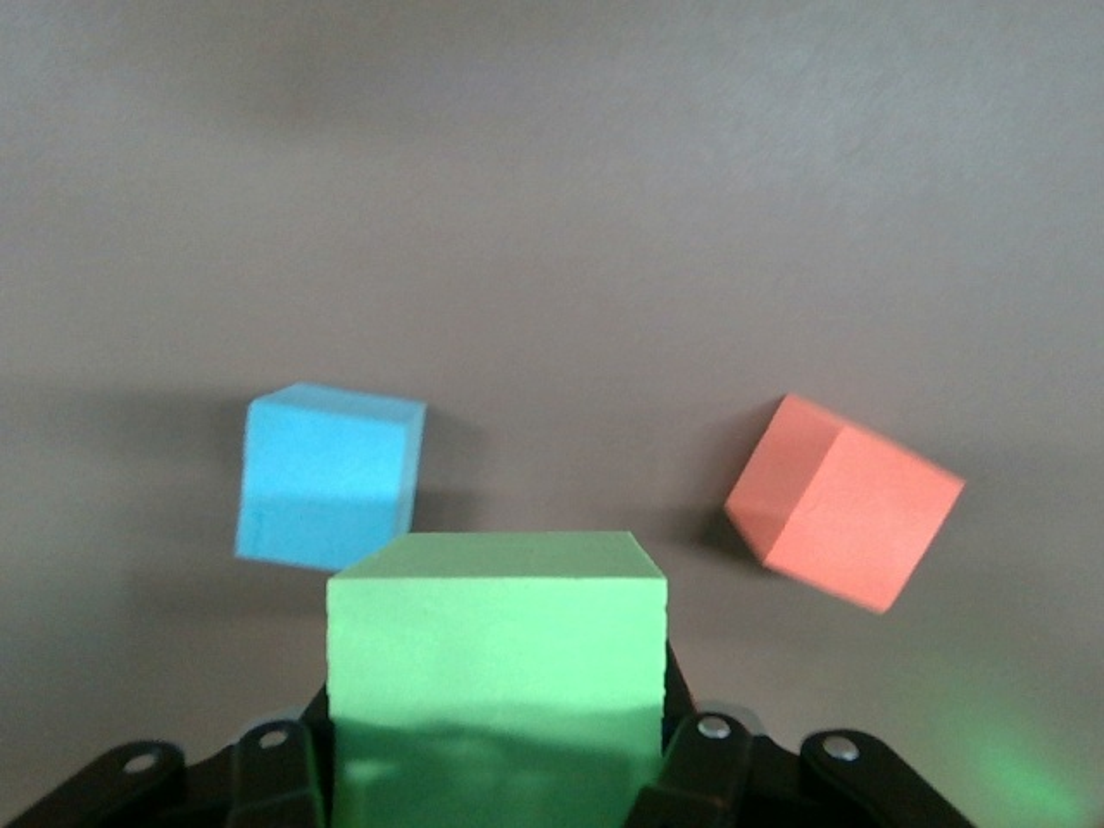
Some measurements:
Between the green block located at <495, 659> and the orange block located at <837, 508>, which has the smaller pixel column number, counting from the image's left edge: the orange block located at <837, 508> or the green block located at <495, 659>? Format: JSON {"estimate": "the green block"}
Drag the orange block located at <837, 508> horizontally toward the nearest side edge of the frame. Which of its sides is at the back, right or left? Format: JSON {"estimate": "left"}
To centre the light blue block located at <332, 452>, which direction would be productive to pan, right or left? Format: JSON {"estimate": "left"}
